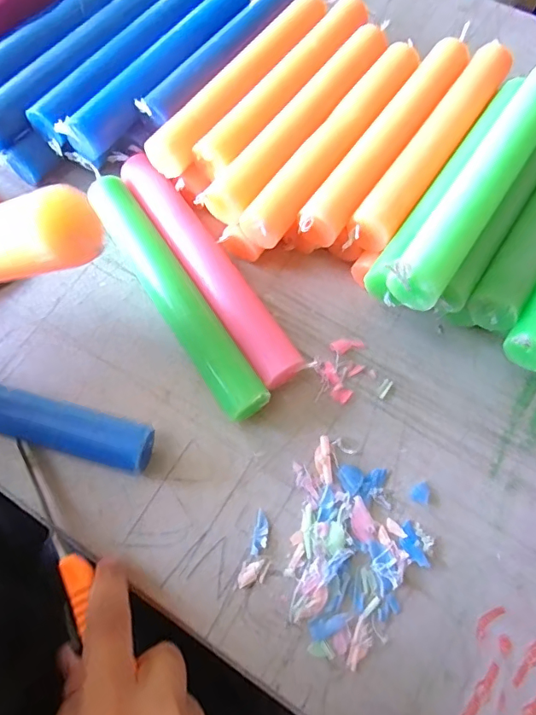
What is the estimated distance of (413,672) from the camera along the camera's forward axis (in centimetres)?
24.7

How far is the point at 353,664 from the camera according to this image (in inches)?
9.80

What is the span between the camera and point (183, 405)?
30.1 cm

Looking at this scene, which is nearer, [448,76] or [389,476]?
[389,476]

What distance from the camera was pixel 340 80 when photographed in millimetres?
347

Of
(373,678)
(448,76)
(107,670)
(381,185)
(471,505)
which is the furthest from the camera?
(448,76)

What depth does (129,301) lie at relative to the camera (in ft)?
1.074

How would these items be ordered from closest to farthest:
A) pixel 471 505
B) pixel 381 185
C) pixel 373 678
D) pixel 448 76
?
pixel 373 678
pixel 471 505
pixel 381 185
pixel 448 76

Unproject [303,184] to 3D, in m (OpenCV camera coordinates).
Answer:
(0.023, -0.111, 0.310)

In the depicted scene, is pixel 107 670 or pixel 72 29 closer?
pixel 107 670

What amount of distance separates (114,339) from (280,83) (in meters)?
0.215

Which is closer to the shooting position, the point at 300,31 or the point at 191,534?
the point at 191,534

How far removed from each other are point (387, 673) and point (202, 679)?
0.210 metres

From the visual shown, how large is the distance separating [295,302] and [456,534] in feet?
0.569

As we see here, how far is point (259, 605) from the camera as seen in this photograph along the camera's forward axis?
0.260 m

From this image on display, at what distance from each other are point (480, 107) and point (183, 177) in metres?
0.215

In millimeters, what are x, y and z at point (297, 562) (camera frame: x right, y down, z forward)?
(16, 113, 266)

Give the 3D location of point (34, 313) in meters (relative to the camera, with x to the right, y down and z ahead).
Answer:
(-0.158, -0.030, 0.325)

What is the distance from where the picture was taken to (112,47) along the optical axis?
0.354 metres

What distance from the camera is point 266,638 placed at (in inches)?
9.99

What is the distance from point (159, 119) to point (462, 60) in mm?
229

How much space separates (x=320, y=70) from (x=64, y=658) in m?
0.397

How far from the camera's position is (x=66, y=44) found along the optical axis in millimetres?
355
